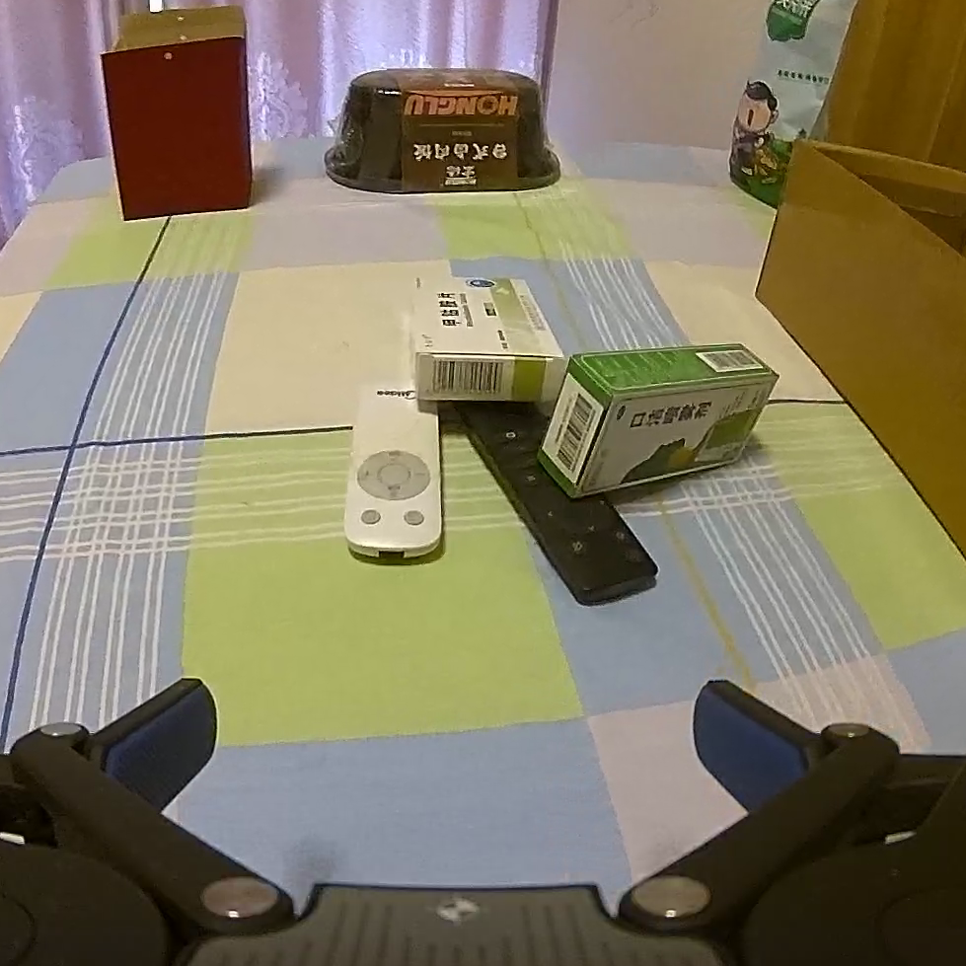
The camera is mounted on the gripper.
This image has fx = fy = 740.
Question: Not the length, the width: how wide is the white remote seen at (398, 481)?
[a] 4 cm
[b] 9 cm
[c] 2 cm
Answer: [a]

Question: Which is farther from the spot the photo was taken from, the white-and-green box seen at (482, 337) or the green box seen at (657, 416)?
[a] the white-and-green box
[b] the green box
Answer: [a]

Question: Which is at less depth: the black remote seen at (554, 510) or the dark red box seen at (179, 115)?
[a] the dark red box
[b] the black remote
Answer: [b]

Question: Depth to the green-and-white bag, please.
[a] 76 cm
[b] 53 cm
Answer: [b]

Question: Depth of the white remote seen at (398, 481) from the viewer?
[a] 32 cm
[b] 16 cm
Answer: [a]

